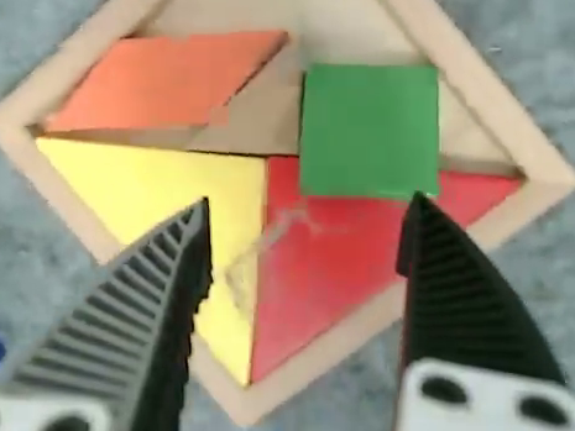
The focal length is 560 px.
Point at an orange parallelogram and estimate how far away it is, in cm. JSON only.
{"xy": [163, 82], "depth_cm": 16.0}
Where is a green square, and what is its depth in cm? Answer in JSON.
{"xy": [370, 131], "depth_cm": 15.0}
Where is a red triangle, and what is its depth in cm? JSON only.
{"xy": [336, 251], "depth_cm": 15.8}
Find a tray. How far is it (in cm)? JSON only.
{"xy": [398, 0], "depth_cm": 15.1}
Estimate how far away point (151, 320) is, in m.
0.091
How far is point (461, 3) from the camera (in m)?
0.156
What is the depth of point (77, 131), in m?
0.166
